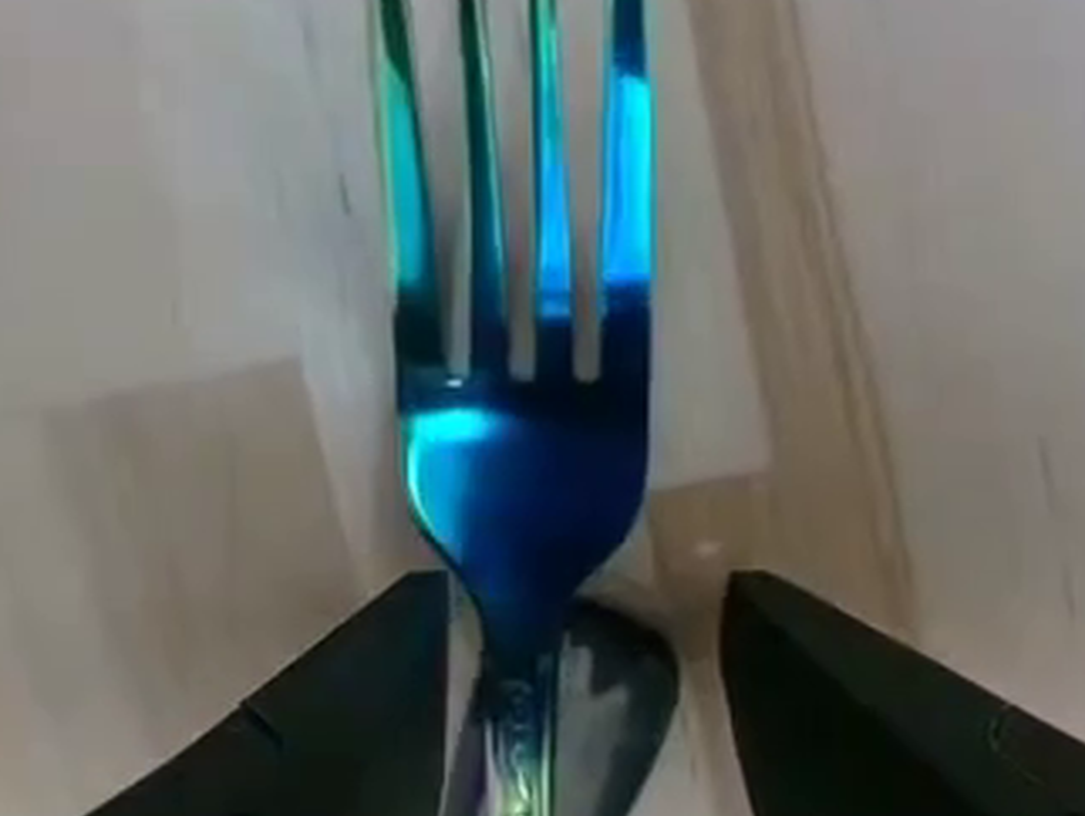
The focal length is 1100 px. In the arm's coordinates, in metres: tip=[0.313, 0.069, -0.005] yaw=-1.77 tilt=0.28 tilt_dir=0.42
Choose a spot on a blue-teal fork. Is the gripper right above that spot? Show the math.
Blue-teal fork: pixel (530, 477)
Where the gripper would land: (619, 632)
Error right in the picture: about -0.008 m
Error up in the picture: about 0.016 m
Picture right, in the arm's axes = (cos(yaw), sin(yaw)) = (cos(-1.77), sin(-1.77)) = (-0.198, -0.980)
Picture up, in the arm's axes = (-sin(yaw), cos(yaw)) = (0.980, -0.198)
Move = error right * picture right + error up * picture up = -0.008 * (-0.198, -0.980) + 0.016 * (0.980, -0.198) = (0.017, 0.005) m
Goal = tip + move = (0.313, 0.069) + (0.017, 0.005) = (0.330, 0.074) m
Distance to move = sqrt(0.017^2 + 0.005^2) = 0.018 m
Lined up (within 0.02 m)? 0.018 < 0.02, so yes
